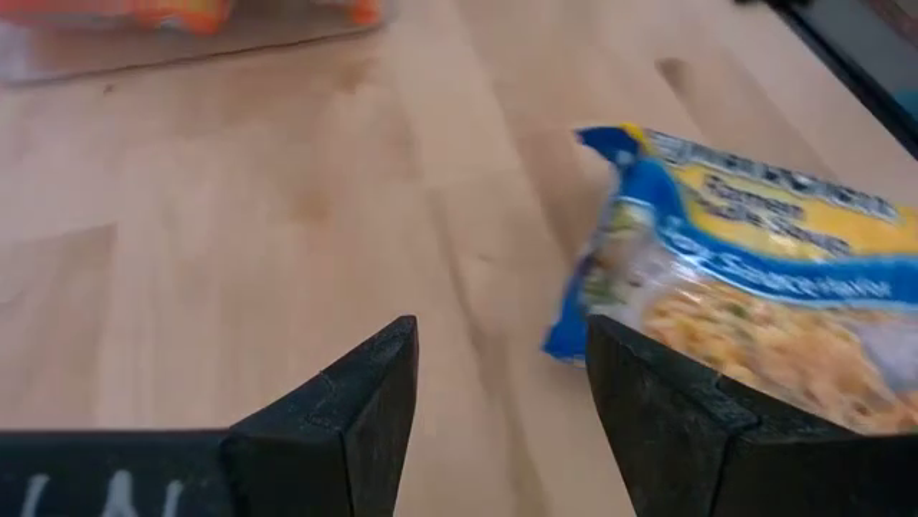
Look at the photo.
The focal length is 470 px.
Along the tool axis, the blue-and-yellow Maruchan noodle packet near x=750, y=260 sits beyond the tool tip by 5.5 cm.
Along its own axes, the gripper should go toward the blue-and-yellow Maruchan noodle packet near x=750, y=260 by 9.0 cm right and 0.1 cm up.
